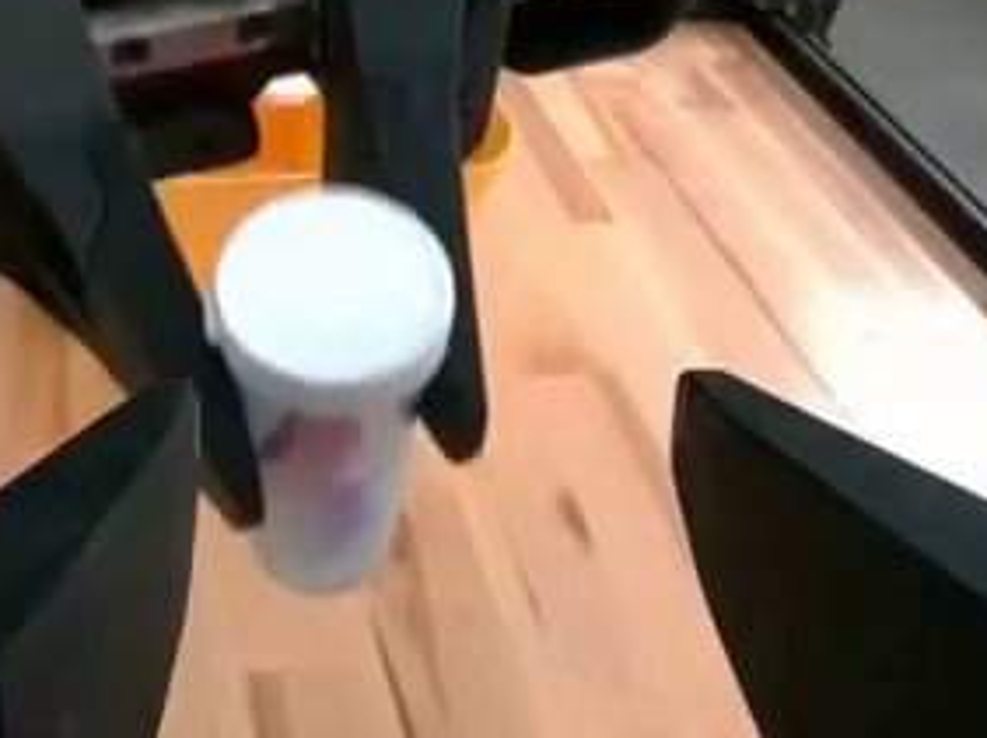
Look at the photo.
(1) Tell me the width of the white cap in the real world.
Solution: ~2.6 cm.
